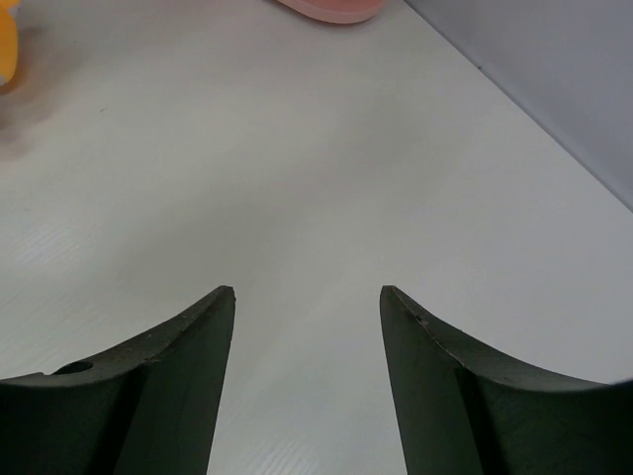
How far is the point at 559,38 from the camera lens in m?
0.476

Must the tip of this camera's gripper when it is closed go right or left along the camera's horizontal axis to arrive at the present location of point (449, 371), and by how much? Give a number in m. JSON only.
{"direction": "right", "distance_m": 0.030}

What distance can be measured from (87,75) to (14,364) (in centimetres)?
27.1

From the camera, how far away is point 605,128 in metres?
0.503

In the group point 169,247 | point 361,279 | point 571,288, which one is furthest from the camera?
point 571,288

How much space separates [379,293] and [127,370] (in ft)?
1.046

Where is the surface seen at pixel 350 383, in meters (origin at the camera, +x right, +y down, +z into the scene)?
(0.030, 0.124, 0.336)

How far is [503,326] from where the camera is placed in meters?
0.397

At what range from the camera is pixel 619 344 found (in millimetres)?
428

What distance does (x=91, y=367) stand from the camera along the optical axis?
0.241 ft

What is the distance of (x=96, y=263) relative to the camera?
12.53 inches

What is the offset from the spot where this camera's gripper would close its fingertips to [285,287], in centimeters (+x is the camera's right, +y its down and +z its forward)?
(-2.4, 2.2, 20.2)

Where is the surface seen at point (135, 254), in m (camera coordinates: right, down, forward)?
(-0.154, 0.012, 0.328)

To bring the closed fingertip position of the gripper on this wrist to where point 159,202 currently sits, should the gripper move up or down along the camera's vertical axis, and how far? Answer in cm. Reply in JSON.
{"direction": "up", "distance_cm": 5.5}

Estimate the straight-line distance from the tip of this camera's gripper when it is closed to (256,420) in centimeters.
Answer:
20.5

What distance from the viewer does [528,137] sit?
512mm

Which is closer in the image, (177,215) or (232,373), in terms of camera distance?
(232,373)

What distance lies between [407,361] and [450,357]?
0.027m

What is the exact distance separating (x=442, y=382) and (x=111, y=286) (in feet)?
0.999

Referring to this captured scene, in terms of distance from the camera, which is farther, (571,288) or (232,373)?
(571,288)

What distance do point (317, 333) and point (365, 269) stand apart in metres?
0.079

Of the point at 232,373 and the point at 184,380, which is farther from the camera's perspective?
the point at 232,373

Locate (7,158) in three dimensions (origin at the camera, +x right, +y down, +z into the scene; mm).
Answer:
(-267, -71, 330)

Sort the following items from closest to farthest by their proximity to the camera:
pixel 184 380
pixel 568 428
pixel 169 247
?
pixel 568 428 → pixel 184 380 → pixel 169 247

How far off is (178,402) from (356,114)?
16.16 inches

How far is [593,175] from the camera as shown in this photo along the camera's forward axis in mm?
542

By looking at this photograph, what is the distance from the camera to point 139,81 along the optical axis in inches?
15.35
